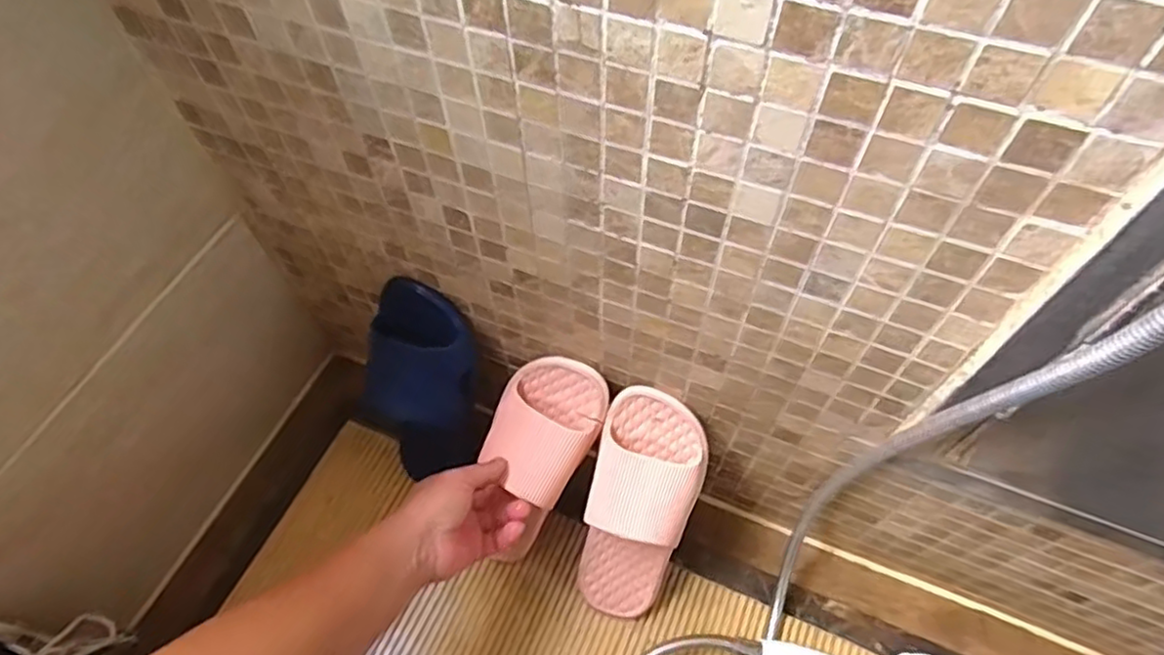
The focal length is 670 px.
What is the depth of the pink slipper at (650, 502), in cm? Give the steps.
Edge pixels: (669, 395), (606, 615)
Physical size across the view ≈ 22.6 cm
Size in pixels = √((669 - 606)² + (615 - 395)²) = 229 px
Depth = focal length × physical size / size in pixels = 670 × 22.6 / 229 = 66.1 cm
